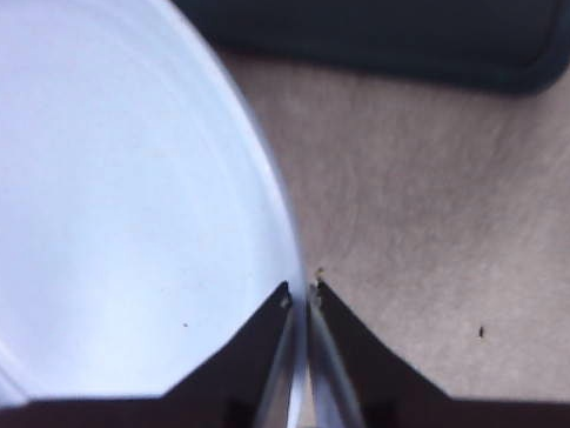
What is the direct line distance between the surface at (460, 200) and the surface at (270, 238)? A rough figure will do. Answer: The distance is about 17 cm.
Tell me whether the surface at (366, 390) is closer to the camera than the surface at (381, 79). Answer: yes
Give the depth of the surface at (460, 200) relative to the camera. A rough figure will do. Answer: I'd say 28 cm.
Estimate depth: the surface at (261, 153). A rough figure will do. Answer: The depth is 12 cm.
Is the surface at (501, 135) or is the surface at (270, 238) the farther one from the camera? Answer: The surface at (501, 135) sits farther back.
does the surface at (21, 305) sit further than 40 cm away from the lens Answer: no
